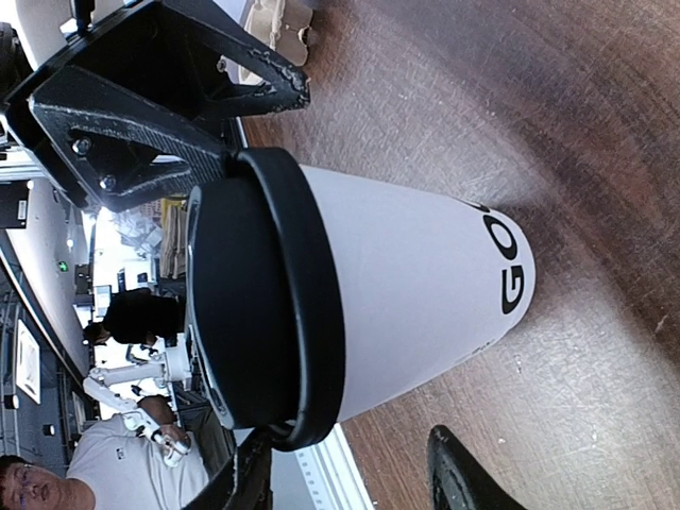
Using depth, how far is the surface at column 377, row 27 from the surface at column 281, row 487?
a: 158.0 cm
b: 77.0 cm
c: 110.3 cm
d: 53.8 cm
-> d
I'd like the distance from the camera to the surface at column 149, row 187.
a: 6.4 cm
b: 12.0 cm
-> b
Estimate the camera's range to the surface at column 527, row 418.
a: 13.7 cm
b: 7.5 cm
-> a
